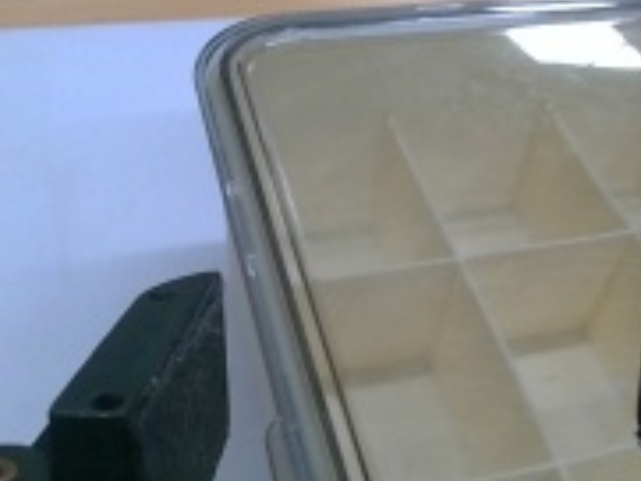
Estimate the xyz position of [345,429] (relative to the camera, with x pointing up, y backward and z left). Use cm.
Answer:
(-3.4, -13.5, -0.5)

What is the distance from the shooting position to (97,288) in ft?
0.838

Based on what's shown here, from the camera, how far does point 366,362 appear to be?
9.04 inches

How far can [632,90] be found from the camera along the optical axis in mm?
273

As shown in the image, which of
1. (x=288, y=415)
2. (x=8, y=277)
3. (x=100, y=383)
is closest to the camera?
(x=100, y=383)

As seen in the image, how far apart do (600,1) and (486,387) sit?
0.453 ft

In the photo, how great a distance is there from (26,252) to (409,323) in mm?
133

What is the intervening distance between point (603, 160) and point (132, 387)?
25.5 centimetres

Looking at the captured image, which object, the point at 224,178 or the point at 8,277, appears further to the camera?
the point at 8,277

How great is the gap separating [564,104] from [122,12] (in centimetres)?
23.6

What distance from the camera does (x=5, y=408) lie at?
0.223 m

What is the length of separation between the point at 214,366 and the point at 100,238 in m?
0.187

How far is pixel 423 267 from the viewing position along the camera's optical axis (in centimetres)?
20.8

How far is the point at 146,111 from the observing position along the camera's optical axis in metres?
0.319

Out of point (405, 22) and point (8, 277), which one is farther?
point (8, 277)

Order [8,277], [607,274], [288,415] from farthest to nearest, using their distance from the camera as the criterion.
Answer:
[8,277], [607,274], [288,415]

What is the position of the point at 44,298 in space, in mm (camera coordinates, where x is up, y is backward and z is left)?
(-19, -251, 89)

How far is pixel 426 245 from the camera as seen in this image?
22.7 centimetres

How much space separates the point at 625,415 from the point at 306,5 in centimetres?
28.0

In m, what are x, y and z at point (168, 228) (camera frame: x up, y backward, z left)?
(0.004, -0.276, 0.053)

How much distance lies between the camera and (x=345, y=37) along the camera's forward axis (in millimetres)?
229

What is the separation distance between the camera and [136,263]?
0.263 m

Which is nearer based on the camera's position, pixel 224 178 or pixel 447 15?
pixel 224 178
